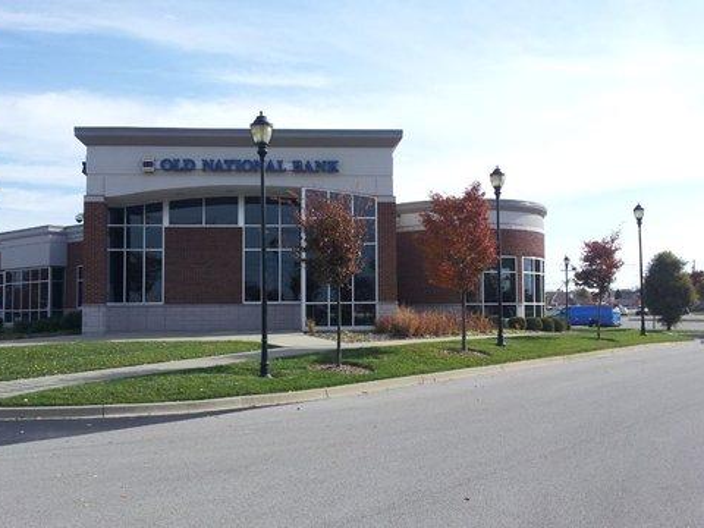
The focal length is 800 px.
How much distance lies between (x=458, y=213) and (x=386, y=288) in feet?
26.3

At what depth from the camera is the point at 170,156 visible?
95.7 feet

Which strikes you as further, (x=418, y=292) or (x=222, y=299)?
(x=418, y=292)

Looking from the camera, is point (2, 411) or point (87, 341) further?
point (87, 341)

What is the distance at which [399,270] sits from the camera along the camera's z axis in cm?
3537

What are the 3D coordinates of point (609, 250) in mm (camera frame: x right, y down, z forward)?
(10182, -552, 32103)

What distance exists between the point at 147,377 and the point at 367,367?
16.0ft

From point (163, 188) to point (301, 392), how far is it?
1679cm

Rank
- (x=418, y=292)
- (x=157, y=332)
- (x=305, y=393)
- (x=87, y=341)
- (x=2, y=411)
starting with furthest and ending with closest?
(x=418, y=292) > (x=157, y=332) > (x=87, y=341) > (x=305, y=393) > (x=2, y=411)

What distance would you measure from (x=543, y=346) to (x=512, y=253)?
11078mm

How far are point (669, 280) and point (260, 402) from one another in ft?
120

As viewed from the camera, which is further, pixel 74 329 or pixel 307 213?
pixel 74 329

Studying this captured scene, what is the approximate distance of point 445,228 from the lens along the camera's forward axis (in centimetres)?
2265

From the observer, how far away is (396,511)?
6.50 m

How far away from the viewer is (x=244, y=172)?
95.5ft

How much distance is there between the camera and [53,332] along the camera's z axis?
99.7ft

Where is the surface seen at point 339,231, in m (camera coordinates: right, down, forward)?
(-0.27, -0.70, 17.09)

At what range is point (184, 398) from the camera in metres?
13.0

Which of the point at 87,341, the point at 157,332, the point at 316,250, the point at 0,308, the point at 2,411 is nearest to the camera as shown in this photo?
the point at 2,411

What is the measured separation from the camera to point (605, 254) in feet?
105

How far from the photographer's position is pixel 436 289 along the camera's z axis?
114 ft

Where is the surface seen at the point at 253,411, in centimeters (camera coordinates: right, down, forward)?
(-156, 232, 1256)

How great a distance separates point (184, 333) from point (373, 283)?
23.7 ft
